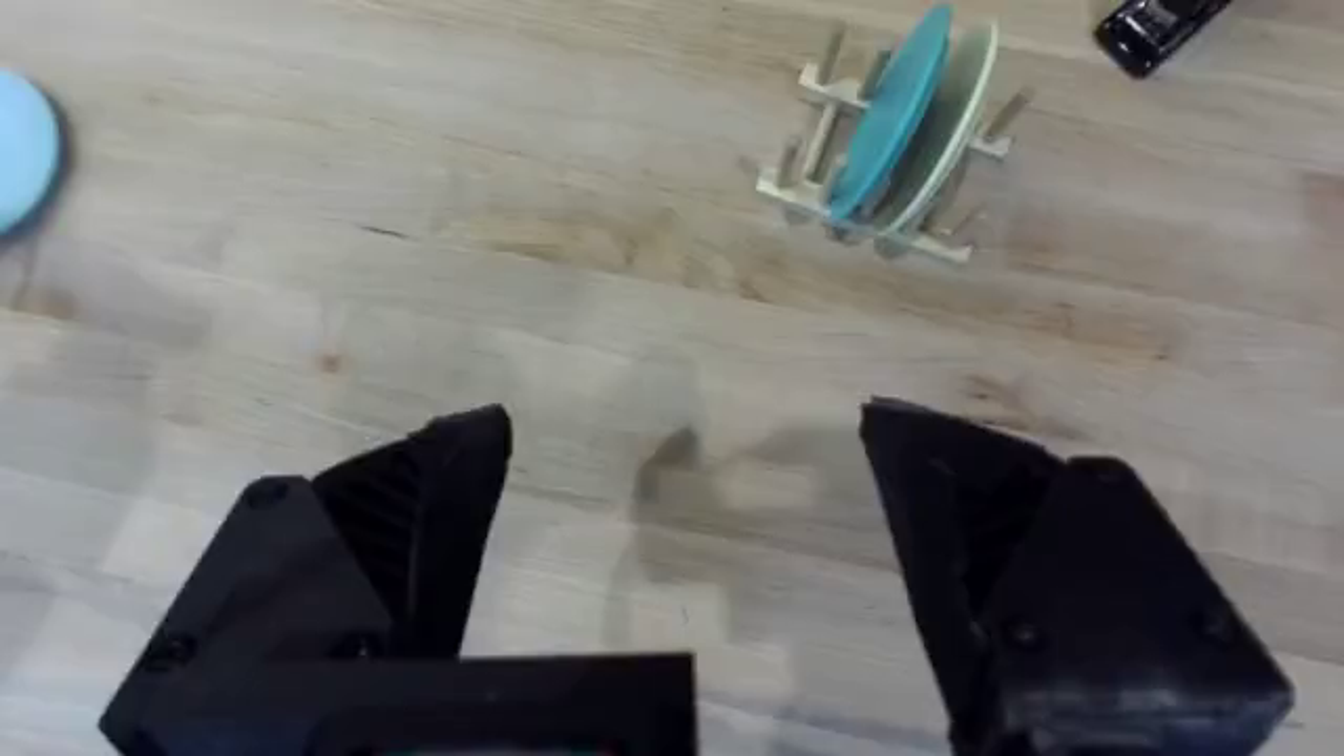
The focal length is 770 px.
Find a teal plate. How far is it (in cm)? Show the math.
Position in the image: (30, 133)
Edges: (30, 85), (30, 213)
Apparent size = 213 - 85 = 128 px
Actual size ≈ 8.2 cm
Depth = focal length · actual size / apparent size = 770 · 8.2 / 128 = 49.3 cm
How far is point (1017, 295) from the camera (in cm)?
44.2
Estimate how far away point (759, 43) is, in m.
0.470
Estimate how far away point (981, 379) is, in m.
0.436
